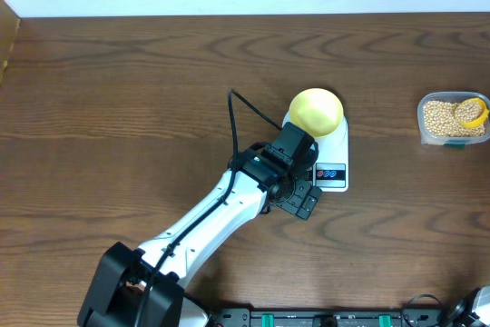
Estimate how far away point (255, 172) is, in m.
0.570
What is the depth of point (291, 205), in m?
0.745
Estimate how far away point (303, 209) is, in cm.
76.0
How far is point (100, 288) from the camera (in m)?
0.433
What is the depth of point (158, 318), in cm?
41.3
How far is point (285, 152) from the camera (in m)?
0.635
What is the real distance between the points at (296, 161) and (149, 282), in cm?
29.2
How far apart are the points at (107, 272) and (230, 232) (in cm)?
15.6
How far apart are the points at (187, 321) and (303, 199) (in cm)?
27.7
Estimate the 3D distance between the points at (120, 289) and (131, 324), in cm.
4.5
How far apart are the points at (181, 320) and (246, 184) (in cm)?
21.2
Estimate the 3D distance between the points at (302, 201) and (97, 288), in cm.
38.6
